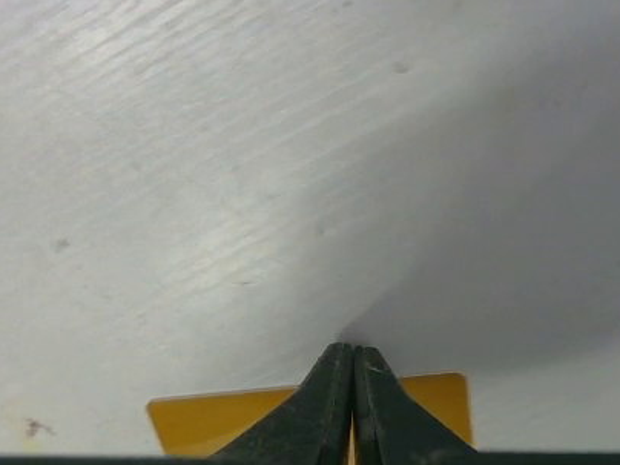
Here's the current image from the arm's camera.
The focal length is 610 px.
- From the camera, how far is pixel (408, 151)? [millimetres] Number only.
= 124
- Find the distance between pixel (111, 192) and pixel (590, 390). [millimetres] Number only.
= 123
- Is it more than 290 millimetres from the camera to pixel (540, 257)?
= nope
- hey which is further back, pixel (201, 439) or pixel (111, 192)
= pixel (201, 439)
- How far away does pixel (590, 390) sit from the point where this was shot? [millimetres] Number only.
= 143
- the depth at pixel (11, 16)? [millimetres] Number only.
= 125
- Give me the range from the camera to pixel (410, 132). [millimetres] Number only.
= 123
